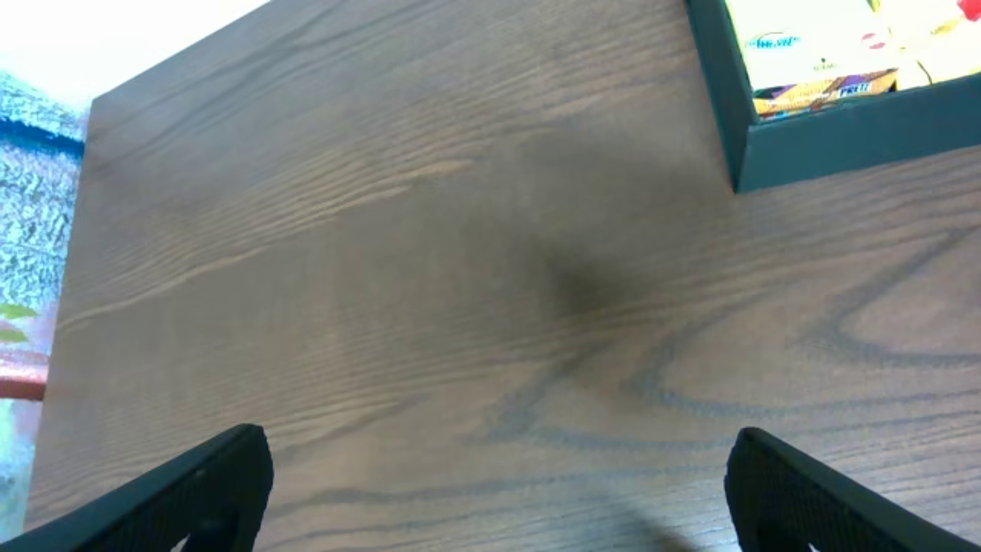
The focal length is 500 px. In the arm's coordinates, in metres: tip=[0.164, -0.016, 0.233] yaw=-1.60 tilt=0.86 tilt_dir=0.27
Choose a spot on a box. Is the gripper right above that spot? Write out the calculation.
Box: pixel (900, 124)
Where the gripper would land: (621, 459)
Gap right in the image ≈ 0.174 m
Gap up in the image ≈ 0.178 m
Image right, in the arm's axes = (cos(yaw), sin(yaw)) = (cos(-1.60), sin(-1.60)) = (-0.029, -1.000)
Image up, in the arm's axes = (-sin(yaw), cos(yaw)) = (1.000, -0.029)
Move = gap right × image right + gap up × image up = 0.174 × (-0.029, -1.000) + 0.178 × (1.000, -0.029) = (0.173, -0.179) m
Target = tip + move = (0.164, -0.016) + (0.173, -0.179) = (0.337, -0.195) m
Distance to move = √(0.173² + (-0.179)²) = 0.249 m
Lined up (within 0.02 m)? 0.249 ≥ 0.02, so no
